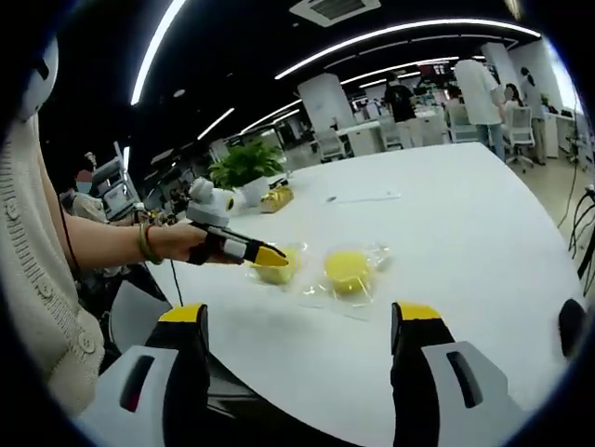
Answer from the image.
The estimated distance from the surface at x=445, y=119 to the surface at x=387, y=140 is 43.1 in.
From the camera's viewpoint, the closer of the surface at x=387, y=140 and the surface at x=416, y=323 is the surface at x=416, y=323.
A string stretched from the surface at x=416, y=323 to the surface at x=220, y=182 would measure 41.0 in.
Behind the surface at x=284, y=237, at a greater camera distance, sits the surface at x=220, y=182, by 14.8 in.
The scene depth at the surface at x=227, y=284 is 18.6 in.
Of the surface at x=325, y=230 and the surface at x=445, y=119, the one nearer the lens is the surface at x=325, y=230.
